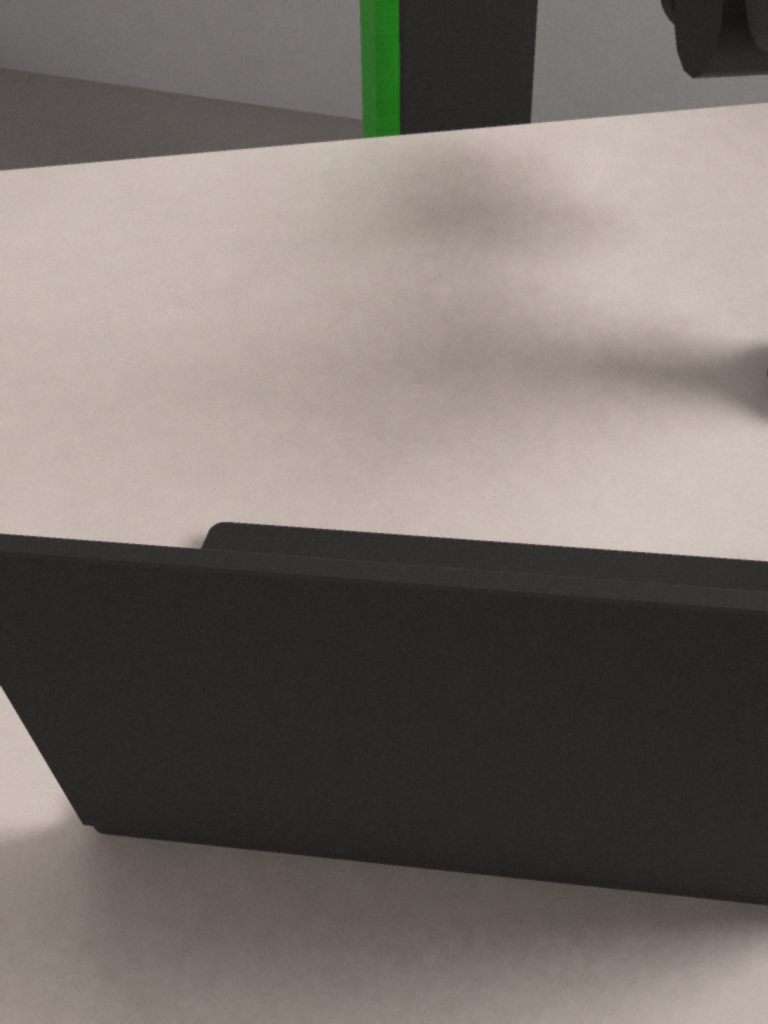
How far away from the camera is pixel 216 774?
0.432m

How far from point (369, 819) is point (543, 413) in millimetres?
383

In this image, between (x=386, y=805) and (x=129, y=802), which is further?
(x=129, y=802)

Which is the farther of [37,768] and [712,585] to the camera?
[712,585]

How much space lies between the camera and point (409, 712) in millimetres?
376

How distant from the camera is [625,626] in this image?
323 mm

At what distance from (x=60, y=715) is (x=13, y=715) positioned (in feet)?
0.504

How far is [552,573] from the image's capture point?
611 mm

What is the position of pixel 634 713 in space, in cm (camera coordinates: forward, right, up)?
(35.9, 7.7, -6.2)

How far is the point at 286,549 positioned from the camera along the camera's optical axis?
0.630m

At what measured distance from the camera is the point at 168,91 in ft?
12.832

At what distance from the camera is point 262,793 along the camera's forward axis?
440 millimetres

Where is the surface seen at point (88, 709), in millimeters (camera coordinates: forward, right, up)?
(404, -103, -69)

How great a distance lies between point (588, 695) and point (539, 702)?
0.016 metres

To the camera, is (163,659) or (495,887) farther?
(495,887)

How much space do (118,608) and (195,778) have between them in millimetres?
112

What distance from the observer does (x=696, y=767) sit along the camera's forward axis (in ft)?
1.247
